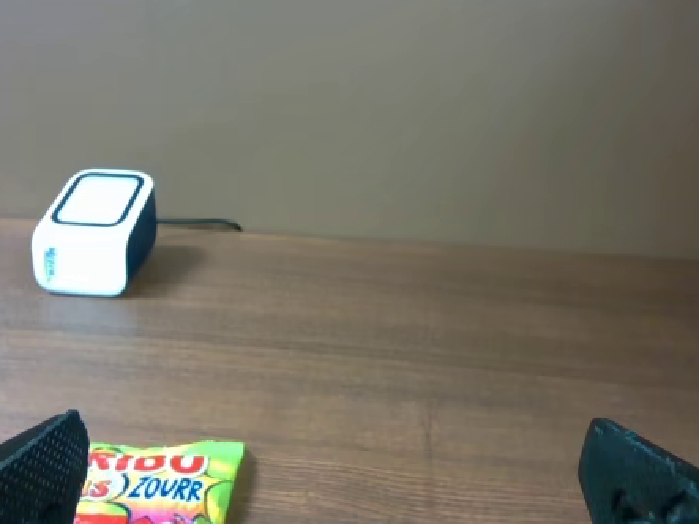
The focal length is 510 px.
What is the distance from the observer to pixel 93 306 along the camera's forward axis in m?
0.464

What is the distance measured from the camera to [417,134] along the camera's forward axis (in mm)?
595

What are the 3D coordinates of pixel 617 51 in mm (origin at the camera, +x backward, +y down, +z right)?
(-554, -228, 290)

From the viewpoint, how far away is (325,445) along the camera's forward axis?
1.098 ft

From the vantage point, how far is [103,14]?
1.753 ft

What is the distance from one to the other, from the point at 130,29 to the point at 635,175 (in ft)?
1.978

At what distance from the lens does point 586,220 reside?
64.2cm

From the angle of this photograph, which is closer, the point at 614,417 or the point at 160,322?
the point at 614,417

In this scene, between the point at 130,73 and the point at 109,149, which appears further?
the point at 109,149

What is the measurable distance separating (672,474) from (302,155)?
56.5 cm

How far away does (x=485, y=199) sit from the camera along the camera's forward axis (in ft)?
2.067

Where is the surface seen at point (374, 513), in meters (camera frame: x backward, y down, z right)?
(-0.292, 0.143, 0.014)

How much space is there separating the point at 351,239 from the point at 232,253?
149 millimetres

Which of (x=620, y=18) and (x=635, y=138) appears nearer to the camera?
(x=620, y=18)

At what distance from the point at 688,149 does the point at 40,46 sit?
2.452ft

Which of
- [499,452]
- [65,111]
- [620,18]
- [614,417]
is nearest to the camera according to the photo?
[499,452]

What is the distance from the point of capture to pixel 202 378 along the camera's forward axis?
38.8 centimetres

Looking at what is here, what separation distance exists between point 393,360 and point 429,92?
0.314 m

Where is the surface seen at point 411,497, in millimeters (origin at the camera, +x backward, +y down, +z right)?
(-304, 139, 36)

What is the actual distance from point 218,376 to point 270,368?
0.041 m

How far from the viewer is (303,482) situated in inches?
12.10

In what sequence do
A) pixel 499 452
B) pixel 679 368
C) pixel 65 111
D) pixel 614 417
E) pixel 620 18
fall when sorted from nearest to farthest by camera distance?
pixel 499 452 → pixel 614 417 → pixel 679 368 → pixel 620 18 → pixel 65 111

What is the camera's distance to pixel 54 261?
1.520 feet
